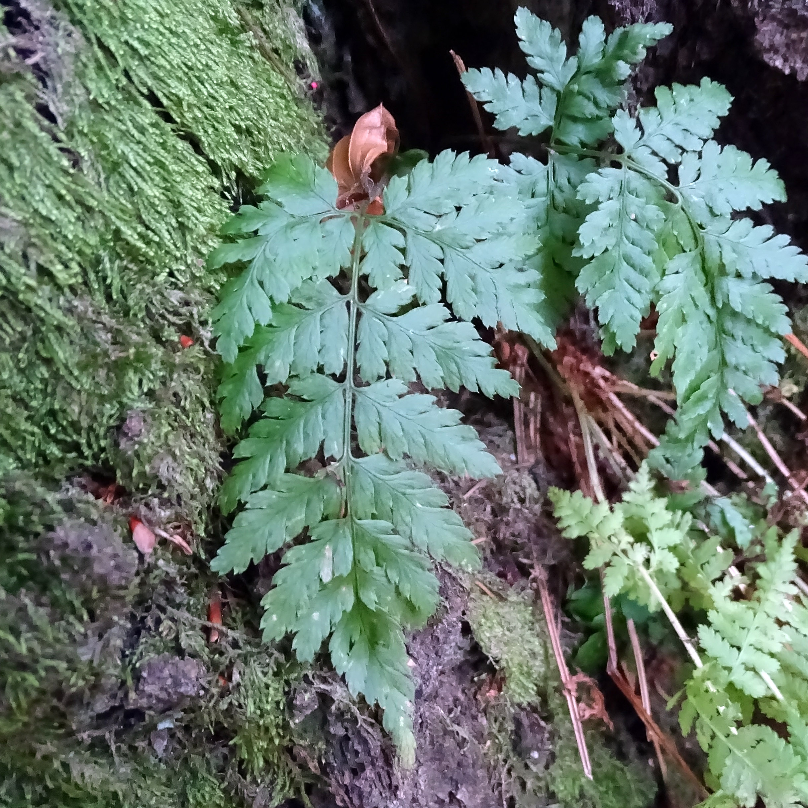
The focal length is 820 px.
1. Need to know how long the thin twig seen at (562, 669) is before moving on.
approx. 7.1 cm
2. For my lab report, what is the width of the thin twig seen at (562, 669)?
approx. 0.3 cm
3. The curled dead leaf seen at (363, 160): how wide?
approx. 1.8 cm
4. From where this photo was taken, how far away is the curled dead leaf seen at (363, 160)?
approx. 25.6 cm
